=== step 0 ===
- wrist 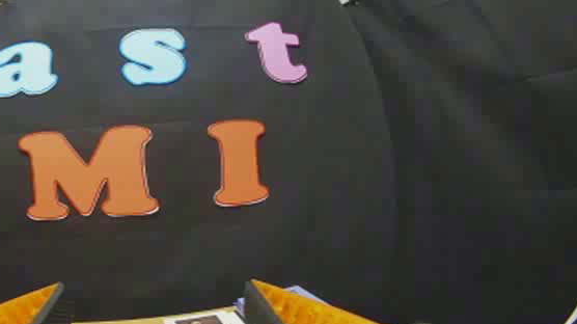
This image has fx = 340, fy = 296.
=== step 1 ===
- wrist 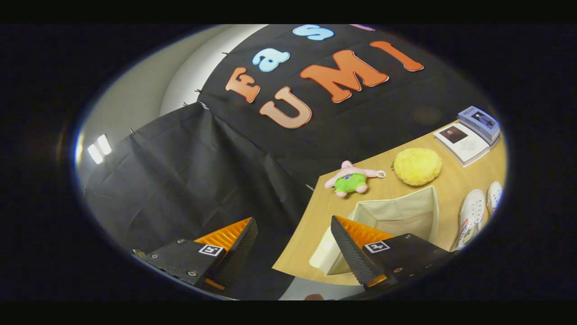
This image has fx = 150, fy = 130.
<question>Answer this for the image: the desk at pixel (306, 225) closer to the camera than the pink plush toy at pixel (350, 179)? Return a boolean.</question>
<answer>false</answer>
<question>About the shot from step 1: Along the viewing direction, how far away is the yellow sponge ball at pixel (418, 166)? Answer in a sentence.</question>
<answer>It's 31.2 cm away.</answer>
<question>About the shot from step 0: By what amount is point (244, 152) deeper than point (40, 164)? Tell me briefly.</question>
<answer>25.6 cm, approximately.</answer>
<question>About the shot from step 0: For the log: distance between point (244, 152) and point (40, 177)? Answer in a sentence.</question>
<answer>The distance is about 57.6 cm.</answer>
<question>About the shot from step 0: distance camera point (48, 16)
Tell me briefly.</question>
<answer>73.6 cm.</answer>
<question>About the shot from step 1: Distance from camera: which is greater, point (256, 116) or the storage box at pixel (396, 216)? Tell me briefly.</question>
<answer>Probably point (256, 116).</answer>
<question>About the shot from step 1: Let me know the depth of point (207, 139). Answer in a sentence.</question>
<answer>It's 81.9 cm away.</answer>
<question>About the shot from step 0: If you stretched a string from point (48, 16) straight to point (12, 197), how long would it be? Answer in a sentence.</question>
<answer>I get 63.8 cm.</answer>
